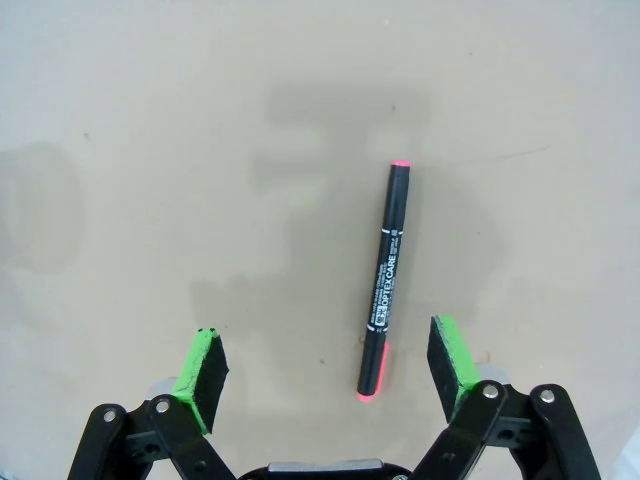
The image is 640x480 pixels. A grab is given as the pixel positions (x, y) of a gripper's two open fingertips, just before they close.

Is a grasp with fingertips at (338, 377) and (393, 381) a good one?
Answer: No

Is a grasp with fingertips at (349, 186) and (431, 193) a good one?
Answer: No

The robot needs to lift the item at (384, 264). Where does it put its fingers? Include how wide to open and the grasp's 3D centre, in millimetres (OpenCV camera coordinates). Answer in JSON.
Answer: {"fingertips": [[349, 289], [410, 293]], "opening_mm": 32, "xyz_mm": [31, 23, 183]}

